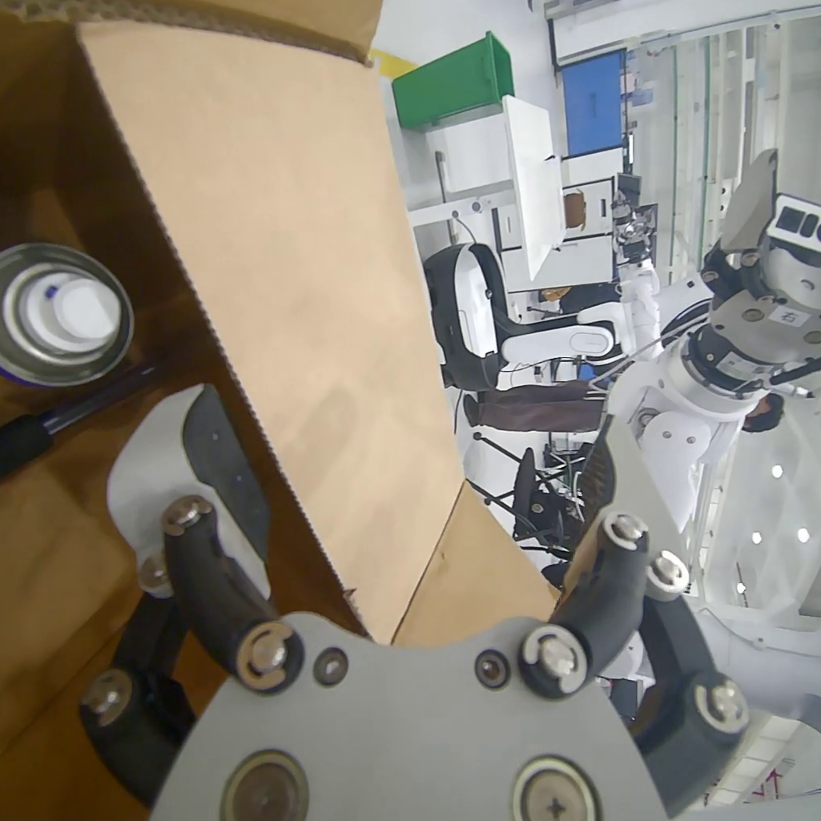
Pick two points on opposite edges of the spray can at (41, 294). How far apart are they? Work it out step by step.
Actual size ≈ 4.1 cm
Edge pixels: (34, 385), (46, 243)
Apparent size = √((46 − 34)² + (385 − 243)²) = 143 px
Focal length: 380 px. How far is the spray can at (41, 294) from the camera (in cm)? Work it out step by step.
Depth = focal length × actual size / apparent size = 380 × 4.1 / 143 = 10.9 cm
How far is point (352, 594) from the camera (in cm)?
15.4
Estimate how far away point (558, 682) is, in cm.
5.2
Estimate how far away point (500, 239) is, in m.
3.027
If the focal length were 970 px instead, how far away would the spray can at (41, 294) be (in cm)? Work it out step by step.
Depth = focal length × actual size / apparent size = 970 × 4.1 / 143 = 27.8 cm
